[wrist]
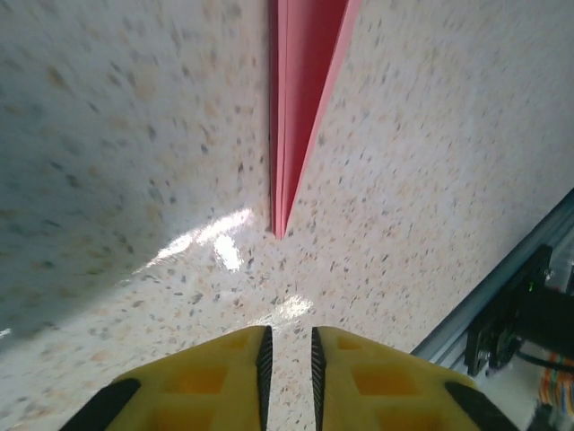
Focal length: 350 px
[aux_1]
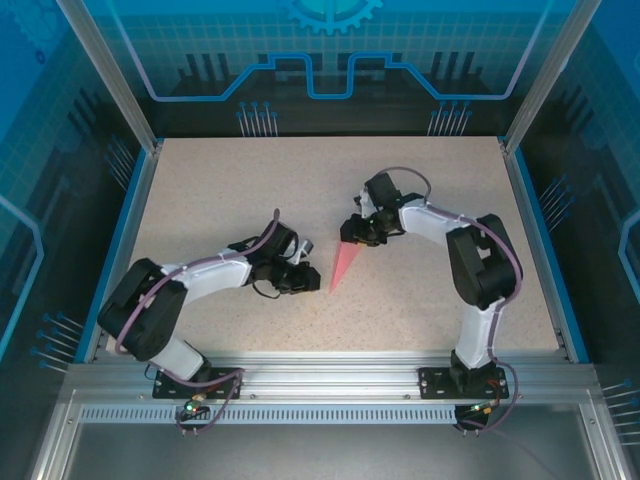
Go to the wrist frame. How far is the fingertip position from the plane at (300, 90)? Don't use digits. Three inches
